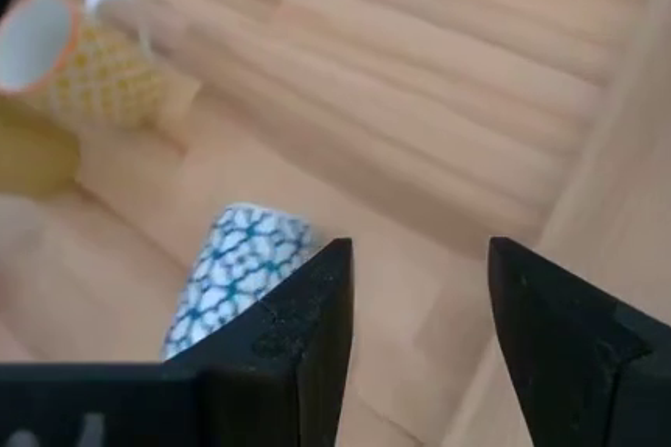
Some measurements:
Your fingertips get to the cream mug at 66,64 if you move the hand nine inches left, zero inches up and ten inches forward.
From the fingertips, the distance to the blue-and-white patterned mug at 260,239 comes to eight inches.
